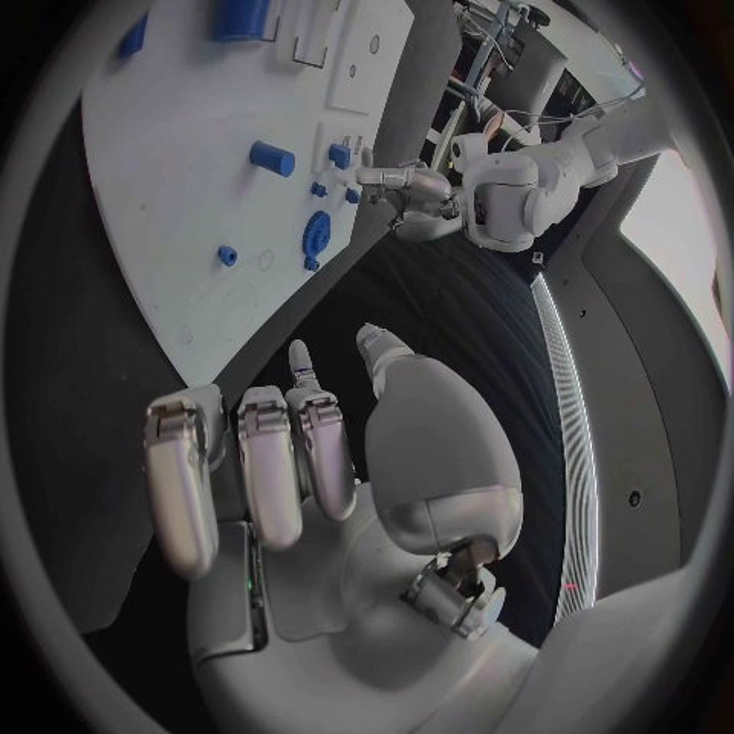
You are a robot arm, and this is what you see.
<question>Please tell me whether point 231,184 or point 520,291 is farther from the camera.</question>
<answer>Point 520,291</answer>
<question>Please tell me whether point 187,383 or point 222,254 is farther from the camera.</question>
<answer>Point 187,383</answer>
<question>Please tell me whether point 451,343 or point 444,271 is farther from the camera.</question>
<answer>Point 444,271</answer>
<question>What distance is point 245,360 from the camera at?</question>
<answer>Approximately 0.29 metres</answer>
